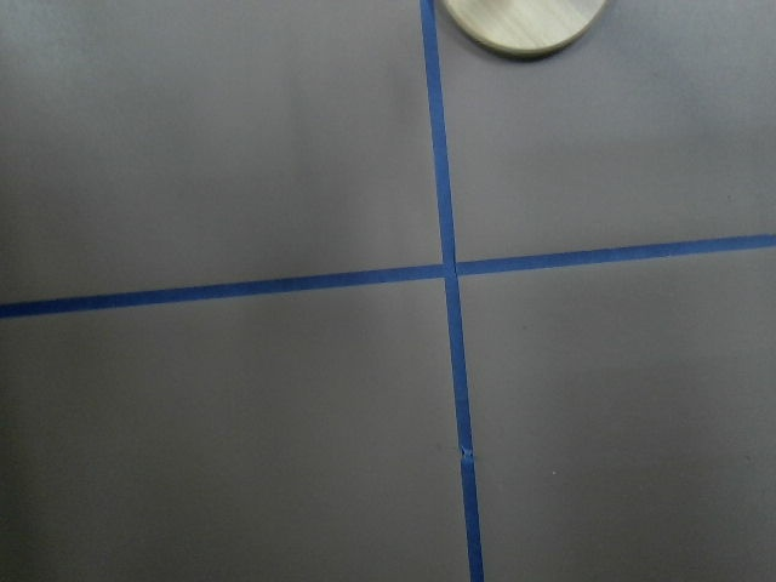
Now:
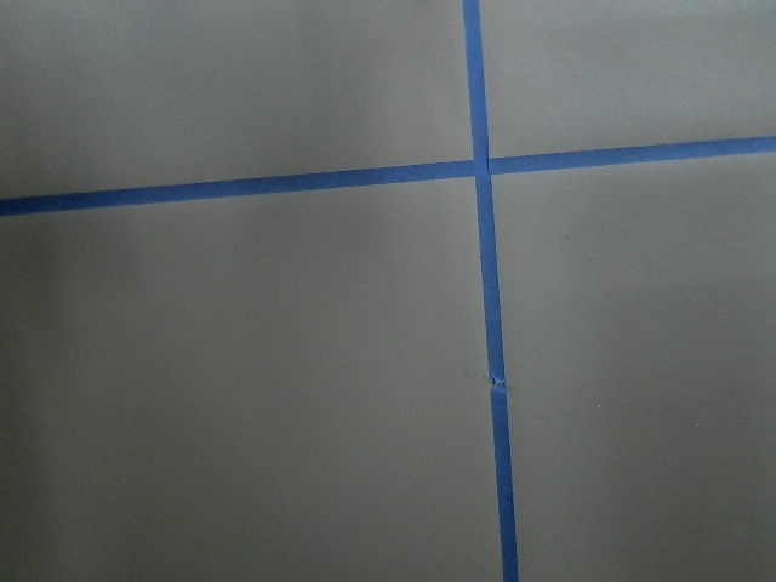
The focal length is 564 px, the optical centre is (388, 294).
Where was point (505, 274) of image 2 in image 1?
[471, 360]
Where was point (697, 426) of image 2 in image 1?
[640, 489]
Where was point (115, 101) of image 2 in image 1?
[137, 217]
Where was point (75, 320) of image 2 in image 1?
[101, 403]
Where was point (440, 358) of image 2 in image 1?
[416, 432]
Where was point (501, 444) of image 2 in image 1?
[470, 506]
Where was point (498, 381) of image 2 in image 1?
[467, 452]
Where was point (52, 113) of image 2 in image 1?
[83, 227]
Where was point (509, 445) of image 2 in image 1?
[477, 507]
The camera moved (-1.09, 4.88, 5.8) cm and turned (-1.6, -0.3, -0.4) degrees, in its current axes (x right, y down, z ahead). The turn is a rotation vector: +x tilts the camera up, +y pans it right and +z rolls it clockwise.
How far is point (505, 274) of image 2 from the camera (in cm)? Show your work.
Match in image 1: (471, 360)
Lens distortion: small
Without the rotation = (471, 360) rotated by (1.6, 0.3, 0.4) degrees = (473, 345)
Disparity in y = 345 − 274 = 71 px
Pixels from centre = 345 − 294 = 51 px
Depth = (focal length × move down − pixels from centre × move ahead) ÷ disparity = (564 × 4.88 − 51 × 5.8) ÷ 71 = (2752.32 − 295.8) ÷ 71 = 2456.52 ÷ 71 = 34.6 cm
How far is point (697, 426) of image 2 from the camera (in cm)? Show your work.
Match in image 1: (640, 489)
Lens distortion: small
Without the rotation = (640, 489) rotated by (1.6, 0.3, 0.4) degrees = (640, 474)
Disparity in x = 640 − 697 = -57 px
Pixels from centre = 640 − 388 = 252 px
Depth = (focal length × move right − pixels from centre × move ahead) ÷ disparity = (564 × (-1.09) − 252 × 5.8) ÷ (-57) = (-614.76 − 1461.6) ÷ (-57) = -2076.36 ÷ (-57) = 36.4 cm
